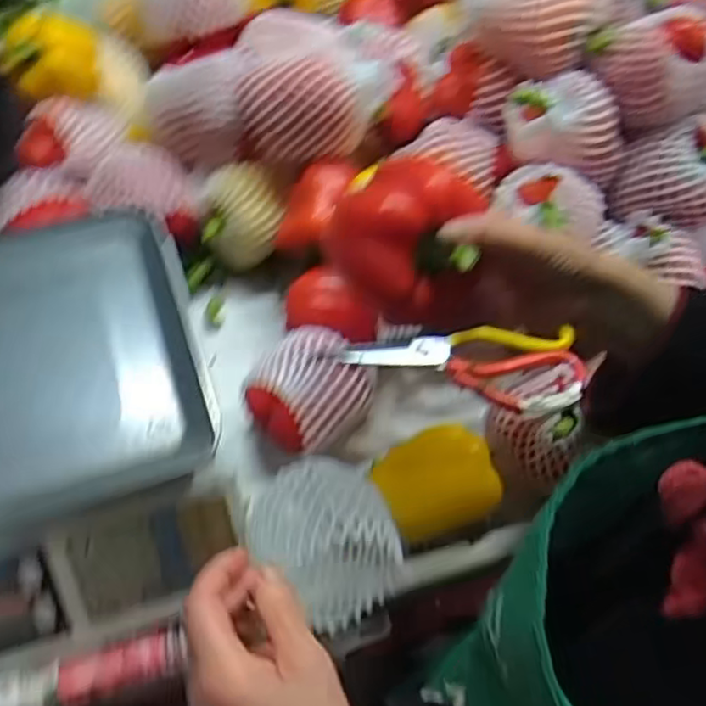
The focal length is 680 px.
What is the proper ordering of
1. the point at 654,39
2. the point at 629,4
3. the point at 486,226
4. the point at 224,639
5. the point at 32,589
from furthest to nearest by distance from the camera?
the point at 629,4, the point at 654,39, the point at 32,589, the point at 486,226, the point at 224,639

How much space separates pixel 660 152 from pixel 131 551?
528 mm

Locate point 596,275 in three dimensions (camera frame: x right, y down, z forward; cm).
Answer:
(15.0, -4.8, 41.8)

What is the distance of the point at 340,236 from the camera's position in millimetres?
394

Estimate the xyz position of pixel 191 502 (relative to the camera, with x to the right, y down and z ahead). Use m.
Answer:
(-0.116, 0.108, 0.491)

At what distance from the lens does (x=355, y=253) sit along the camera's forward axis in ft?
1.31

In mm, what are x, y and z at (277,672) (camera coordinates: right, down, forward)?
(-35, 149, 317)

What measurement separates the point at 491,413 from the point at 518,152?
220mm

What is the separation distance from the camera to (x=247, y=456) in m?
0.59

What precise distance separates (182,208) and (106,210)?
0.07 meters

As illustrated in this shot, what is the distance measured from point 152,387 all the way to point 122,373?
0.03 metres

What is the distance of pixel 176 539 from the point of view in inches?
19.49

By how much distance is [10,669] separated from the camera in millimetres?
477

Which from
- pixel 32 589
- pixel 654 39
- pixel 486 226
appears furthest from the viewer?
pixel 654 39

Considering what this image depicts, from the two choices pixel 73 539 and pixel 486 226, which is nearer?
pixel 486 226

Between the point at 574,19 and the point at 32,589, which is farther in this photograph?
the point at 574,19

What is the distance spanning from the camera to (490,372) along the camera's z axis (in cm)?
55.3

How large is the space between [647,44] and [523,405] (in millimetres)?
299

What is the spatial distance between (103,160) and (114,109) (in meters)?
0.11

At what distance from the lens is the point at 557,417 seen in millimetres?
523

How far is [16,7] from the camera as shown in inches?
32.93

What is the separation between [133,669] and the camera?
479 mm

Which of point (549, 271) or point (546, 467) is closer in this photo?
point (549, 271)
